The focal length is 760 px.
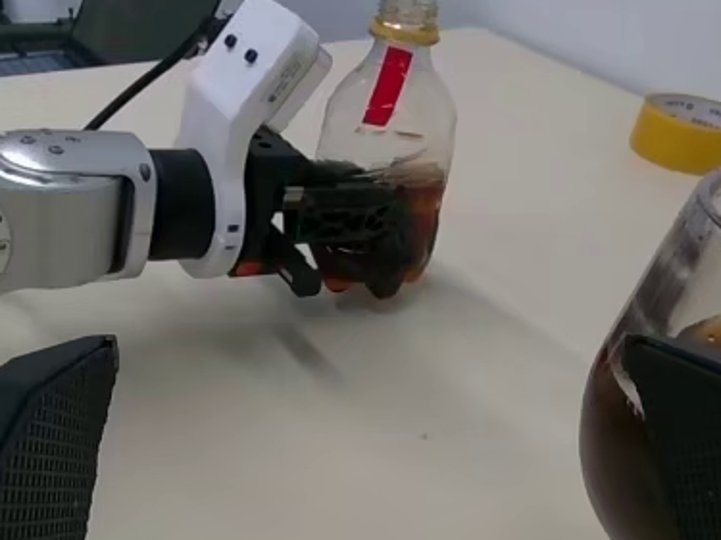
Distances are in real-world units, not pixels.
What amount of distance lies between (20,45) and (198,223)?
0.795 metres

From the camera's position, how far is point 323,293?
1.400ft

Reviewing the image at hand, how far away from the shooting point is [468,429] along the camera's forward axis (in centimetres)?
35.4

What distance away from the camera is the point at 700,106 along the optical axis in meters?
0.684

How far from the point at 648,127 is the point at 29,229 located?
1.799ft

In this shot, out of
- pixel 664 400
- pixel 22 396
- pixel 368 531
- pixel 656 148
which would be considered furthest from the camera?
pixel 656 148

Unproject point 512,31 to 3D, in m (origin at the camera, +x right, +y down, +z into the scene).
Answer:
(0.180, -0.286, 0.930)

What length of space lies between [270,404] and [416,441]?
68mm

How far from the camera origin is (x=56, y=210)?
0.893ft

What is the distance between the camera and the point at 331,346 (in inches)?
15.31

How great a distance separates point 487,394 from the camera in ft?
1.235

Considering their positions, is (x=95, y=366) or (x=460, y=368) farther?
(x=460, y=368)

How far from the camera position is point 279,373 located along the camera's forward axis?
0.365 metres

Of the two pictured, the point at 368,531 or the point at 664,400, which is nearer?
the point at 664,400

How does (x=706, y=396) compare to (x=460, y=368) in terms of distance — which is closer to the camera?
(x=706, y=396)

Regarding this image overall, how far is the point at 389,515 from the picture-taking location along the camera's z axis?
0.304m

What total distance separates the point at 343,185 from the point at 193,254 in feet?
0.257

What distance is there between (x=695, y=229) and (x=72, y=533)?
13.3cm

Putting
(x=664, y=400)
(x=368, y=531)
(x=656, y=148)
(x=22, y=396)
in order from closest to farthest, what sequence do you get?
(x=22, y=396) → (x=664, y=400) → (x=368, y=531) → (x=656, y=148)

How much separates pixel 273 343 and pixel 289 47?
15.0 centimetres

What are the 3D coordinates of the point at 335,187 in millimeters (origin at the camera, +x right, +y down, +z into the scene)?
(-12, -38, 353)

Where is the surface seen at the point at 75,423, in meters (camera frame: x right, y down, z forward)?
(-0.033, 0.018, 0.084)

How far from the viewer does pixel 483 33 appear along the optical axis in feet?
3.085
